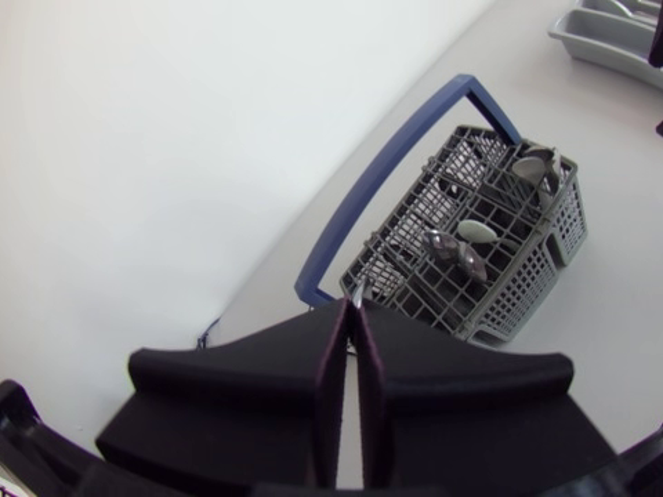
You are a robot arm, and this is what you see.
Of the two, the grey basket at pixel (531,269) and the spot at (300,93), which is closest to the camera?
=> The grey basket at pixel (531,269).
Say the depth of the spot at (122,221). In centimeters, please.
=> Approximately 60.4 cm.
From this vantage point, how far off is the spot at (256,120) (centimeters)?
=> Approximately 58.1 cm.
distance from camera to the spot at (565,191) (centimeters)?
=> Approximately 18.3 cm.
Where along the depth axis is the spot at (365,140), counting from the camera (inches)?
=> Approximately 25.9 in.
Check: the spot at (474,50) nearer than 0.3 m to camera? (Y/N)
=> N.
